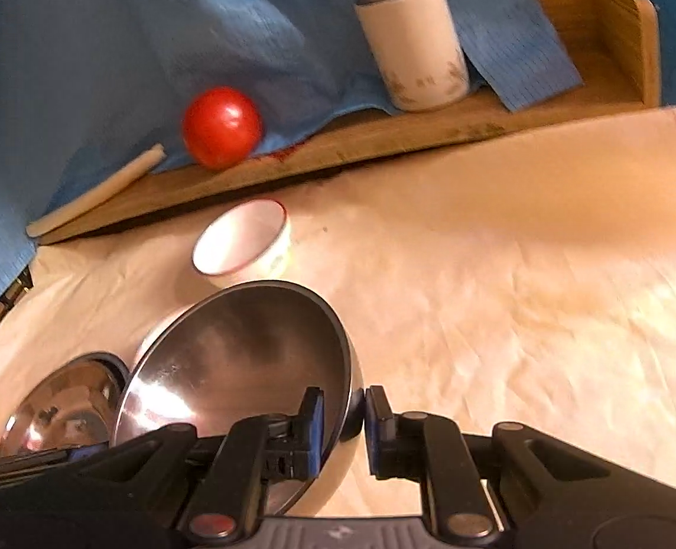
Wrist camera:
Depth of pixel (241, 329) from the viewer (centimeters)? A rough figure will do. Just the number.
19

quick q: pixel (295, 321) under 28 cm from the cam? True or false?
True.

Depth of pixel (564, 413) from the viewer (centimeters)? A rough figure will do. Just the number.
18

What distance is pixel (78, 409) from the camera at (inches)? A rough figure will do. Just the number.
12

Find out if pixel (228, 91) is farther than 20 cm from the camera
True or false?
True.

